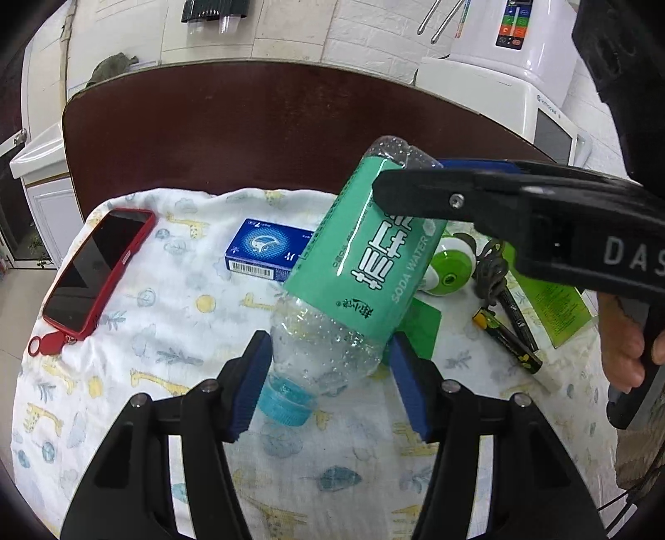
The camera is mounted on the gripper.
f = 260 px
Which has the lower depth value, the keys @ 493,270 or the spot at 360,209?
spot at 360,209
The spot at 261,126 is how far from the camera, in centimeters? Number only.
21.0
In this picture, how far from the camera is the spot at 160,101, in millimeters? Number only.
163
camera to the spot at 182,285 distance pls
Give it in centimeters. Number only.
18.9
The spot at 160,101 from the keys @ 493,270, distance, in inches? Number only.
15.2
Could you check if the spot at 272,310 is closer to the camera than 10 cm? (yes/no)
no
